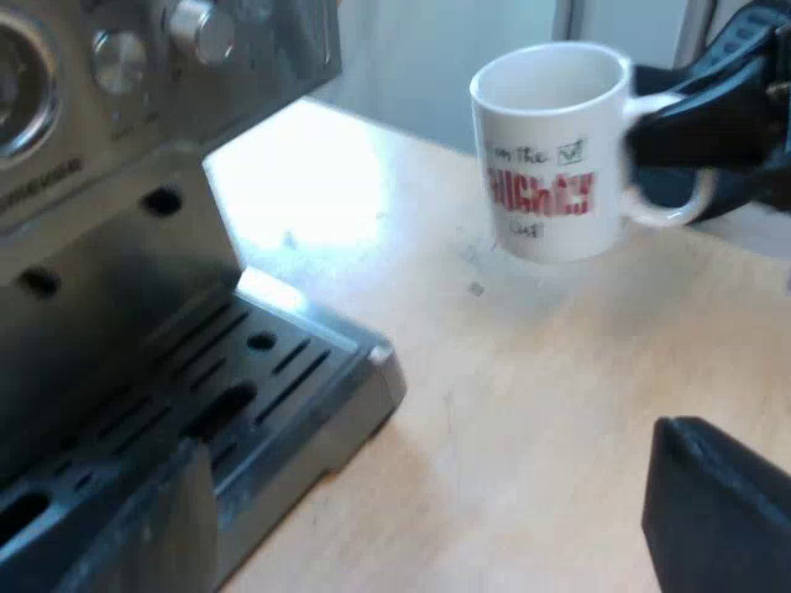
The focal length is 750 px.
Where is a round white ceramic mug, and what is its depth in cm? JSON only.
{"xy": [534, 135], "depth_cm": 36.3}
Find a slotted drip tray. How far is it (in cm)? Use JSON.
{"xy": [240, 379], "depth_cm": 42.3}
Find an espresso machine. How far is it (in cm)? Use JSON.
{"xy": [179, 398], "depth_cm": 41.4}
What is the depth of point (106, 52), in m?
0.229
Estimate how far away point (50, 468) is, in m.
0.382
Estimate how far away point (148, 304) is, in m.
0.435
